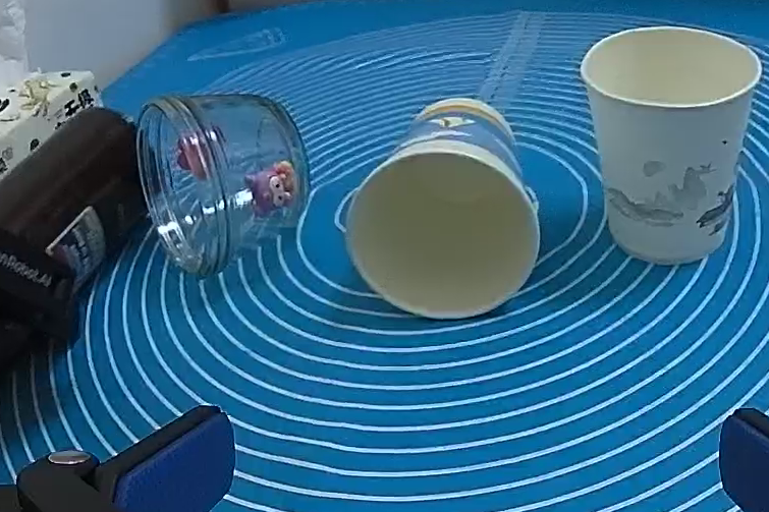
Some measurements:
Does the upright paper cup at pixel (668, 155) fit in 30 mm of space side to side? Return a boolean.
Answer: False
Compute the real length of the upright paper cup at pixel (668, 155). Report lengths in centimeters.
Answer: Approx. 9.6 cm
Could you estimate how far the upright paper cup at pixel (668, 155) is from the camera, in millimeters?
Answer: Approx. 263 mm
